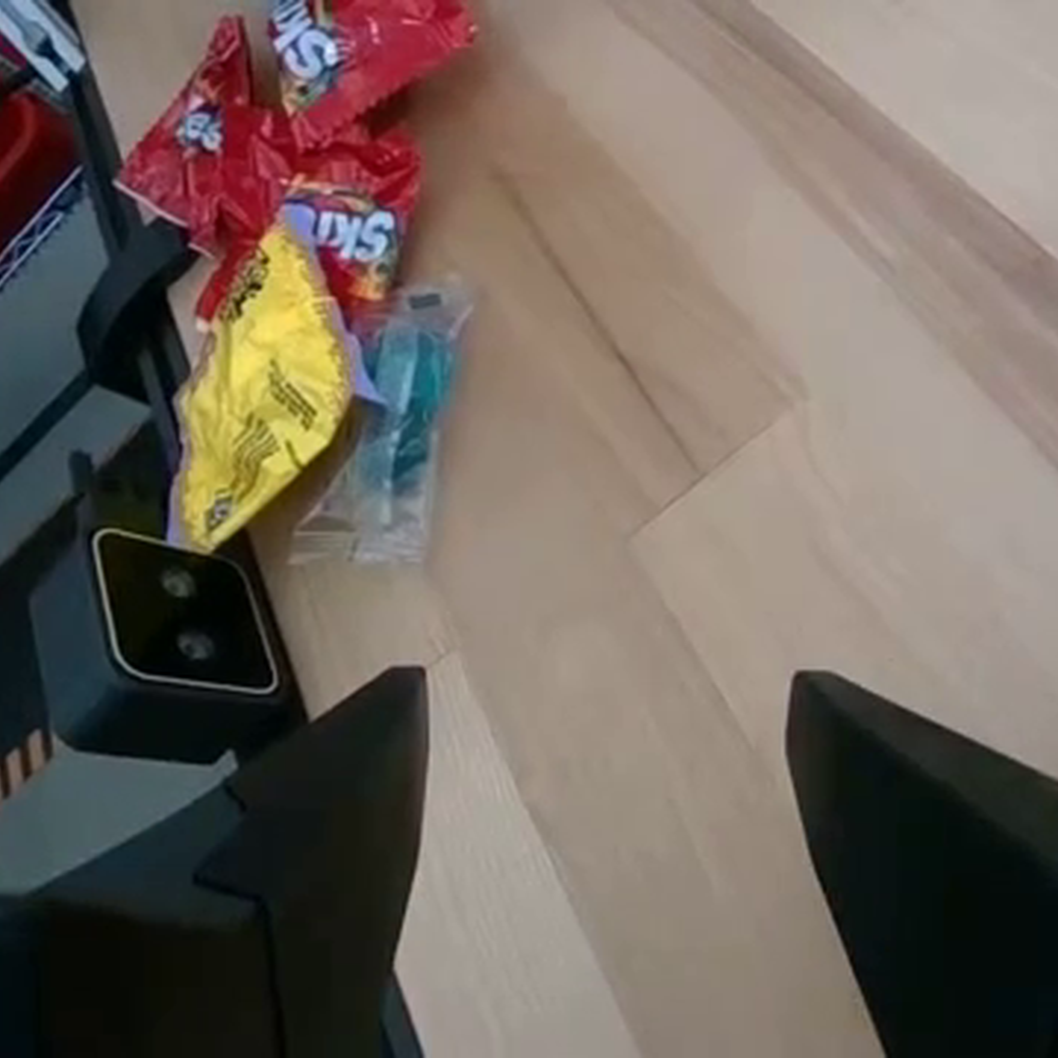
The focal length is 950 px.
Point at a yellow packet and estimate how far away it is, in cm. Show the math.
Pixel: (263, 380)
Edge pixels: (197, 548), (322, 275)
Apparent size = sqrt((322 - 197)^2 + (548 - 275)^2) = 300 px
True size ≈ 7.7 cm
Distance from the camera = focal length * true size / apparent size = 950 * 7.7 / 300 = 24.4 cm
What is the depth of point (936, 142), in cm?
18.6
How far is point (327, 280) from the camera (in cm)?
26.2
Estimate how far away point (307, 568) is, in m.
0.246
